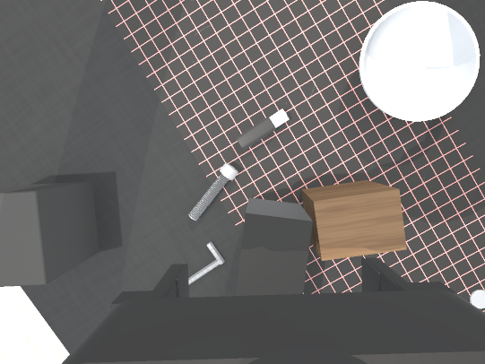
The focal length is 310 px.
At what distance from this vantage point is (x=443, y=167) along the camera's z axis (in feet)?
0.926

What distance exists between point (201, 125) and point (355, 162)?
151 mm

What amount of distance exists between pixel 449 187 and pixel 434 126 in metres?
0.059

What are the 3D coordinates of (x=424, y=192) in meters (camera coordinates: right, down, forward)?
(0.173, 0.010, 0.286)

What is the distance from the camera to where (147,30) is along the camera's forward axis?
0.941 ft

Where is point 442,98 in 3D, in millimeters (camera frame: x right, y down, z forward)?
(173, -72, 257)

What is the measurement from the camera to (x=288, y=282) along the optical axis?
0.227 meters

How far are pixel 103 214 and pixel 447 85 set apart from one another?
1.119 feet

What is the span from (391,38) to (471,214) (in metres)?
0.181

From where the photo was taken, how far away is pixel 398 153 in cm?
28.4

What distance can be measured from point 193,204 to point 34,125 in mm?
175

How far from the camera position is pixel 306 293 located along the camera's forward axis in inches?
11.92

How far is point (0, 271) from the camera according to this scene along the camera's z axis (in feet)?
0.779

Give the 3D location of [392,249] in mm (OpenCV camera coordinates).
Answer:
(111, 50, 224)

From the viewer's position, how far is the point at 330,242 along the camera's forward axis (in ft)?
0.741

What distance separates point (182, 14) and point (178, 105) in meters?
0.084

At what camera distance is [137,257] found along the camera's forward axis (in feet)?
1.019

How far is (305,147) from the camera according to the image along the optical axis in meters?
0.288
